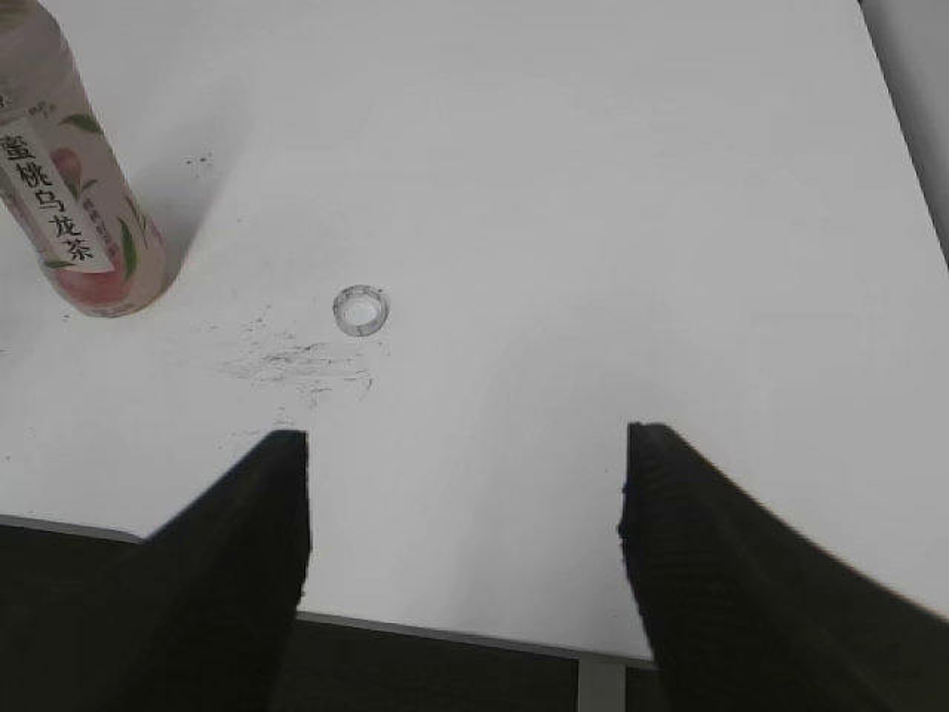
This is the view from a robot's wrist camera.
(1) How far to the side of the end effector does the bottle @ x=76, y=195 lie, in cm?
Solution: left: 19.1 centimetres
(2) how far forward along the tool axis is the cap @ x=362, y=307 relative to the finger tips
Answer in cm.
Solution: 30.5 centimetres
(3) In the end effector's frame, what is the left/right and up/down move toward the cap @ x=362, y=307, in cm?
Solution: left: 6.0 centimetres / down: 9.6 centimetres
